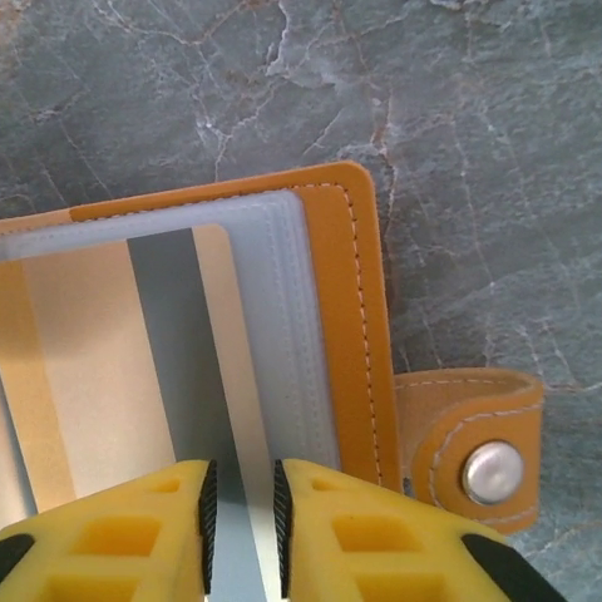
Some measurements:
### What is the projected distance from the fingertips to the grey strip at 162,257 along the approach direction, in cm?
1.5 centimeters

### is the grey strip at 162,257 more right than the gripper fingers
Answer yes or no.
no

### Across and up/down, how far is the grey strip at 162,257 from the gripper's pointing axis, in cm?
left by 1.5 centimeters; up by 4.0 centimeters

